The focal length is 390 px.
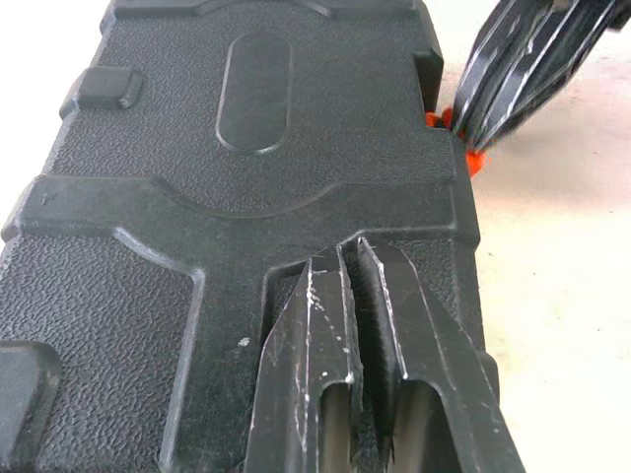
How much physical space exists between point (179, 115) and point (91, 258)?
5.0cm

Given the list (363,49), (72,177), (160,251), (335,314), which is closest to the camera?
(335,314)

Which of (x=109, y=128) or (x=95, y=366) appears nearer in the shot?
(x=95, y=366)

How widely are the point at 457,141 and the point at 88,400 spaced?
11.6 cm

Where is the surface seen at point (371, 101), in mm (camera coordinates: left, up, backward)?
(-18, 44, -128)

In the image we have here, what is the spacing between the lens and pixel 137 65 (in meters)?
0.138

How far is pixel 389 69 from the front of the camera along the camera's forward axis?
0.133 metres

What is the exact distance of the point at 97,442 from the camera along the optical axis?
78mm

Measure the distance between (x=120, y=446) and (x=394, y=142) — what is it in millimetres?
104

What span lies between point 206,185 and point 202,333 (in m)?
0.038

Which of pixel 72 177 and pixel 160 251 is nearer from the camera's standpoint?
pixel 160 251

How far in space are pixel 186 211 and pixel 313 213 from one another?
33 mm

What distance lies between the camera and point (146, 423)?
3.14 inches

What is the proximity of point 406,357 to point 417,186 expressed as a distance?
0.063 meters

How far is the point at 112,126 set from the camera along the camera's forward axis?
4.75 inches

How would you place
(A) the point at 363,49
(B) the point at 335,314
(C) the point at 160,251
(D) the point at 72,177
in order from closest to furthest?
(B) the point at 335,314
(C) the point at 160,251
(D) the point at 72,177
(A) the point at 363,49

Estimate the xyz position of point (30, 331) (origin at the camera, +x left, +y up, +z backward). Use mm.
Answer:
(67, -23, -91)

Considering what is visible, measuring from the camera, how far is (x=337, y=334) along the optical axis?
6.3 cm

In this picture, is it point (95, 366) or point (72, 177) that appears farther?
point (72, 177)

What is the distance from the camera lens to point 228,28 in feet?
0.475

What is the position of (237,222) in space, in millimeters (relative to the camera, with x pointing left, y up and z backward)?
(19, 3, -96)

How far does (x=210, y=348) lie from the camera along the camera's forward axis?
86 mm

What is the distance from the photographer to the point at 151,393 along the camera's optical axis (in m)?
0.083
